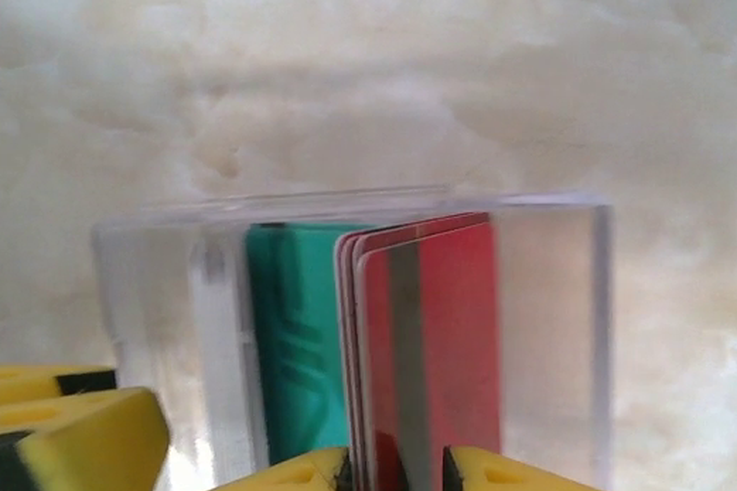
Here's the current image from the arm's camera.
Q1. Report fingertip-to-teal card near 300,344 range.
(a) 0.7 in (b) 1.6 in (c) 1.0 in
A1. b

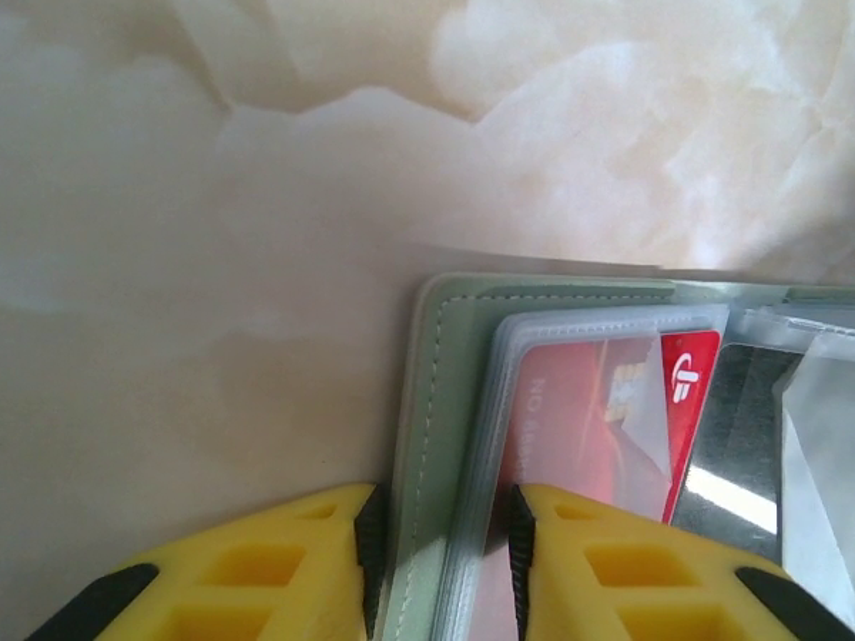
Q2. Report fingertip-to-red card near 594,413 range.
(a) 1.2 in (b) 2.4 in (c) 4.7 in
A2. a

